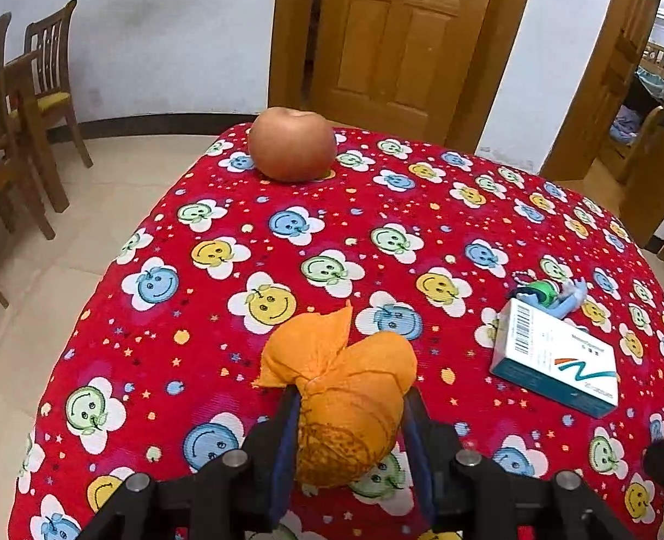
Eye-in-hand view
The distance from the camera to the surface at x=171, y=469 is 11.7 cm.
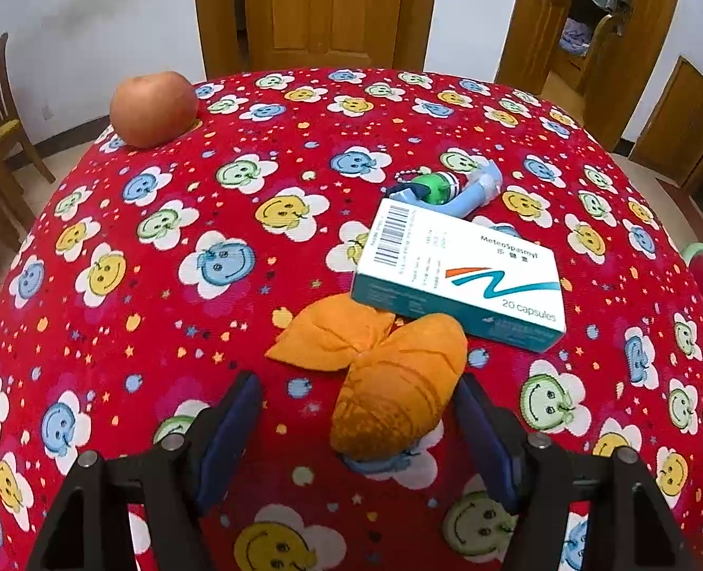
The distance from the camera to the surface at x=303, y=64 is 140.9 cm.
